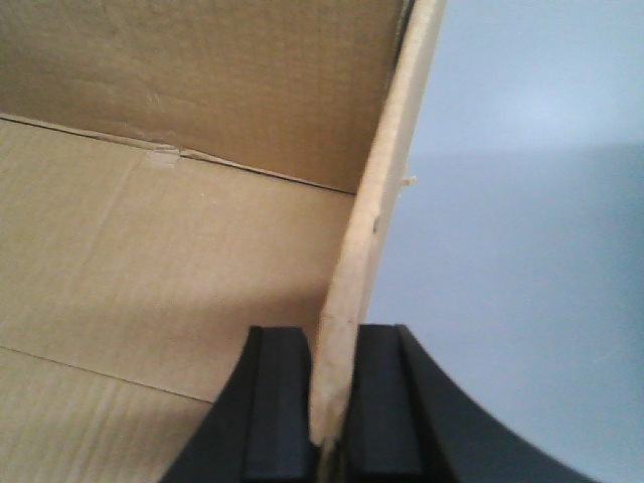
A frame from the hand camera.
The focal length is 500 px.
What depth does the camera see the spot at pixel x=405, y=16 at? [millimetres] About 184 millimetres.
What depth does the camera see the spot at pixel x=64, y=281 at? [millimetres] About 303 millimetres.
What depth does the camera see the spot at pixel x=119, y=415 at? [millimetres] About 269 millimetres.
What depth does the camera see the spot at pixel x=151, y=380 at? [millimetres] About 277 millimetres.
